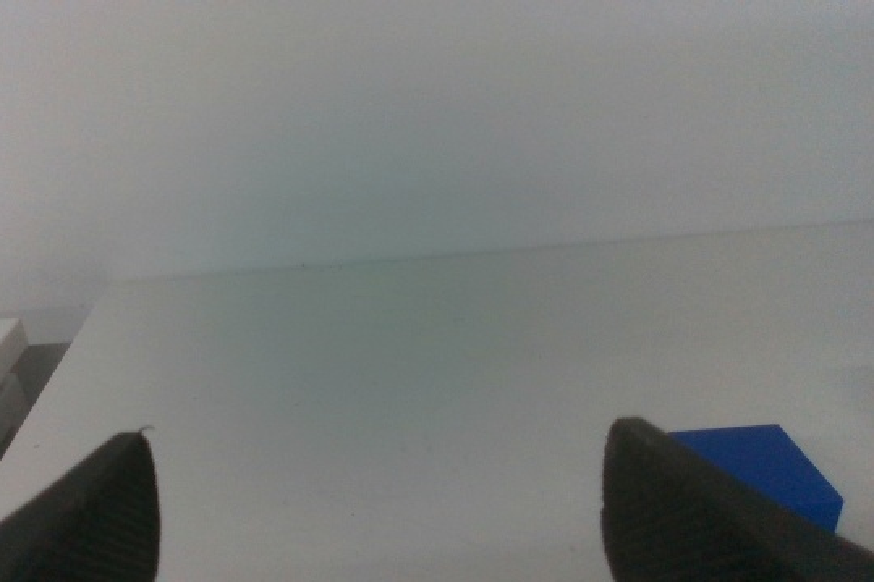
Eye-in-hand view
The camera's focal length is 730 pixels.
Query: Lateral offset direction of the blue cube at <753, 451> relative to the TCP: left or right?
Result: Right
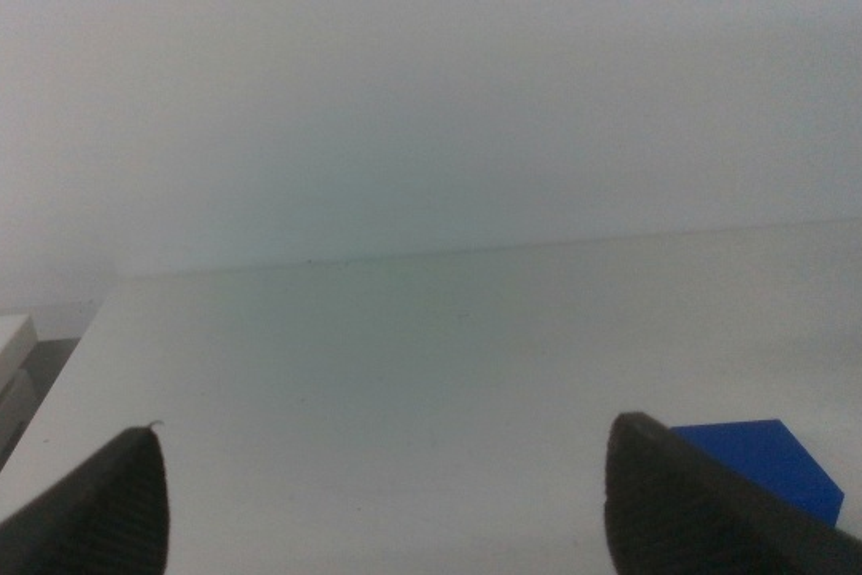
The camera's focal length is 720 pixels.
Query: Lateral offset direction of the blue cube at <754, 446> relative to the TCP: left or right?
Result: Right
